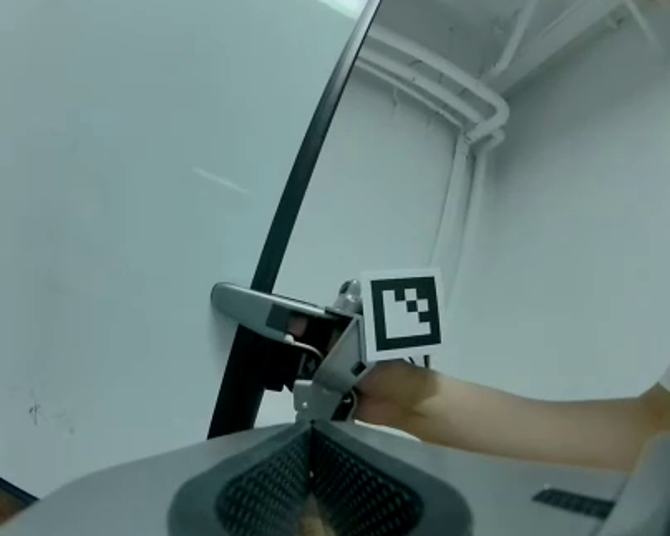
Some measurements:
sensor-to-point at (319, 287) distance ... 1.4 m.
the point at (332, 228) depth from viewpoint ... 1.5 m.
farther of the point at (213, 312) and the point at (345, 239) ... The point at (345, 239).
